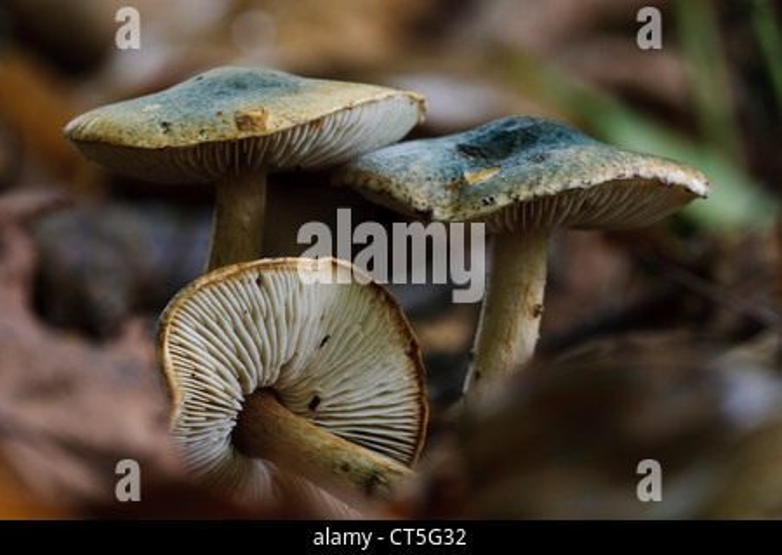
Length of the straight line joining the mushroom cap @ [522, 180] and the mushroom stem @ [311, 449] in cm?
approximately 4.5cm
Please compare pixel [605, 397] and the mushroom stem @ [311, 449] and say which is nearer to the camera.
pixel [605, 397]
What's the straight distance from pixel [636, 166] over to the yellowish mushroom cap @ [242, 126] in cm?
approximately 5.1cm
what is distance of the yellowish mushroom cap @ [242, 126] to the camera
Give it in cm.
approximately 15.8cm
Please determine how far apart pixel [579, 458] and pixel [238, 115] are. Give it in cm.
approximately 6.5cm
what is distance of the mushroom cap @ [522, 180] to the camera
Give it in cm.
approximately 15.9cm
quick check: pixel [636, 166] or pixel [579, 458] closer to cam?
pixel [579, 458]
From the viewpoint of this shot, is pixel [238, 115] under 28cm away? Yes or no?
yes
